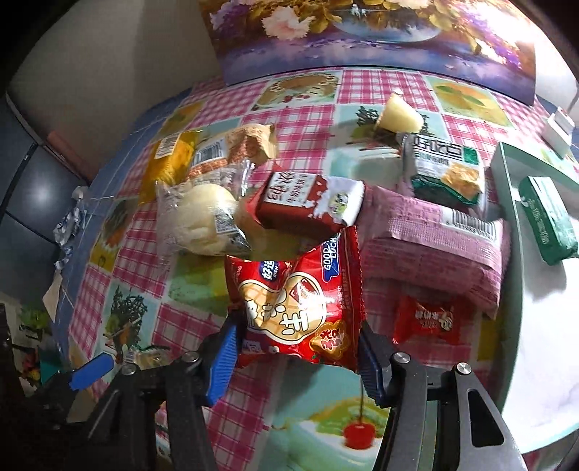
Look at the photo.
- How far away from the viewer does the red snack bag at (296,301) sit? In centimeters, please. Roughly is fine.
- 10 centimeters
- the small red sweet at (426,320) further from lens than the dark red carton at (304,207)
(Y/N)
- N
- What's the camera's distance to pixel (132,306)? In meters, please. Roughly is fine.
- 0.18 meters
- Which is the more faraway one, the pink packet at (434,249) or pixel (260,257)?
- Pixel (260,257)
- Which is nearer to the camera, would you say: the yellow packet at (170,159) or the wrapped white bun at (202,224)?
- The wrapped white bun
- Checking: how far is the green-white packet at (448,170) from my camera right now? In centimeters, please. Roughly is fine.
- 11 centimeters
